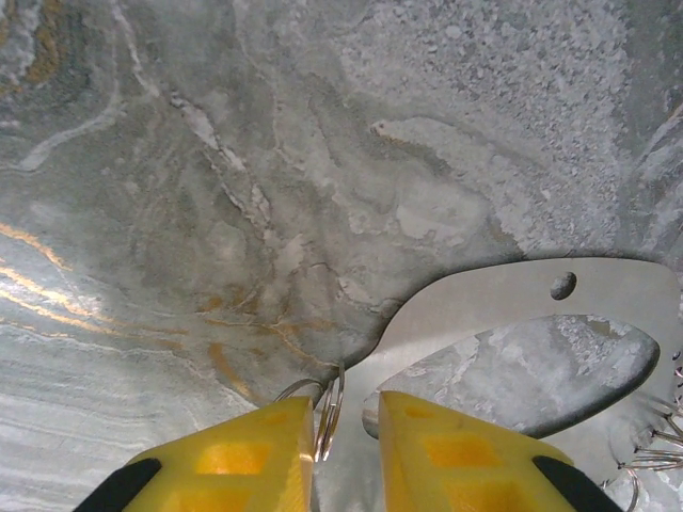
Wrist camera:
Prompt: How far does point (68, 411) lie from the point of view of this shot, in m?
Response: 0.090m.

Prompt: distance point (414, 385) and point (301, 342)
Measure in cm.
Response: Approximately 4.0cm.

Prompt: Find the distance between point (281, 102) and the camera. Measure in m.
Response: Maybe 0.078m.

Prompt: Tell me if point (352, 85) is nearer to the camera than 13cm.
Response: yes

